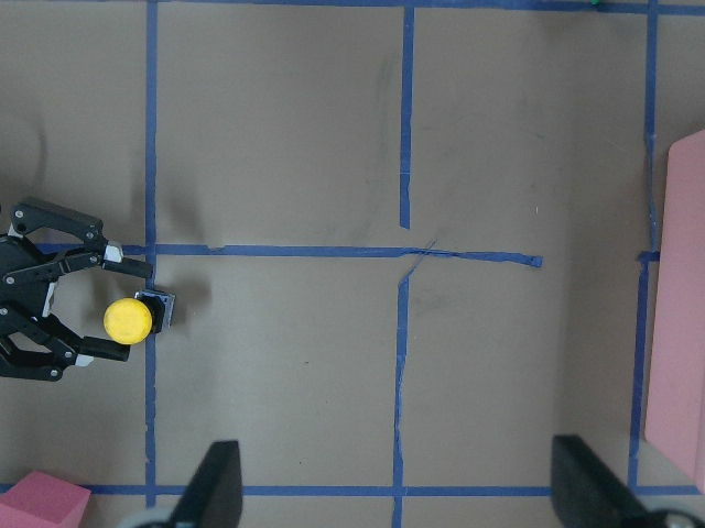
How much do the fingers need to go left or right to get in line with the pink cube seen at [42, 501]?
0.297 metres to the left, more or less.
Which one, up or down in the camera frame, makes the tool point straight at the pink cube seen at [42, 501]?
Direction: down.
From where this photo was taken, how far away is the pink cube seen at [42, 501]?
0.460 metres, roughly.
